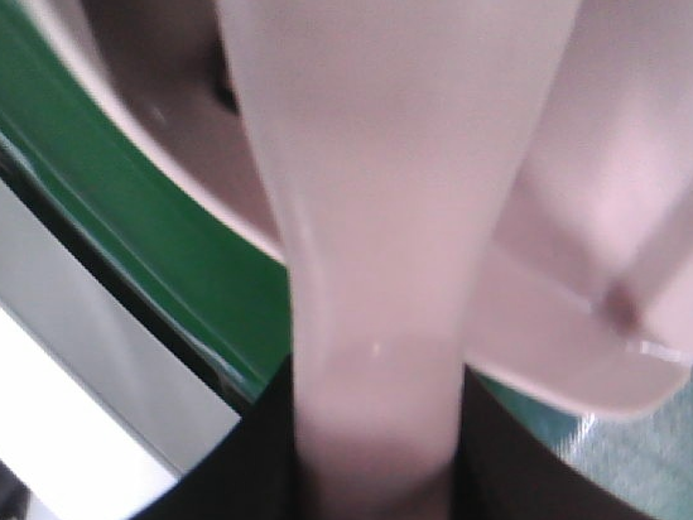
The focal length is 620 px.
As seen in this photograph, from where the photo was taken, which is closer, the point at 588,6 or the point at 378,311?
the point at 378,311

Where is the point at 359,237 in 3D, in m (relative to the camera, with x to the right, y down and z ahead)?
(0.002, -0.003, 0.084)

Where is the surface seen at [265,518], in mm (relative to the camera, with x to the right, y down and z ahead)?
(-9, 28, 70)

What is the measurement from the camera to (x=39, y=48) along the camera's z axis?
0.195 metres

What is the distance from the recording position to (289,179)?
0.083m

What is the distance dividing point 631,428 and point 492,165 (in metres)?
0.134

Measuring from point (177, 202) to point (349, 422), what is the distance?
0.453 feet

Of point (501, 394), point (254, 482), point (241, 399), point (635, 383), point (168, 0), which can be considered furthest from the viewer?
point (241, 399)

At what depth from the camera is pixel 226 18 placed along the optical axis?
78 mm

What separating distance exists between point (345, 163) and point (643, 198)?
4.25 inches

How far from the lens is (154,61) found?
14.3cm

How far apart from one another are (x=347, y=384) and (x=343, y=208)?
0.024 m

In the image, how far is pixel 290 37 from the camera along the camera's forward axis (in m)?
0.078

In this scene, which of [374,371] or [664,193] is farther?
[664,193]

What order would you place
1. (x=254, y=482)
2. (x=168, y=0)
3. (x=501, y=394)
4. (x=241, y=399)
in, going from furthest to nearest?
(x=241, y=399) → (x=501, y=394) → (x=168, y=0) → (x=254, y=482)

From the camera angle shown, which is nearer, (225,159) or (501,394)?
(225,159)

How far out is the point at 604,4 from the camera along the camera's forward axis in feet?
0.483

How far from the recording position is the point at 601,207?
16.2 cm

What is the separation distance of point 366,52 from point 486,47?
16mm

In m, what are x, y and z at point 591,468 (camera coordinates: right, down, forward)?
(0.076, 0.065, 0.195)

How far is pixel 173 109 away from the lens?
0.493ft

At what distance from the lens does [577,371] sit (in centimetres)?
16.7
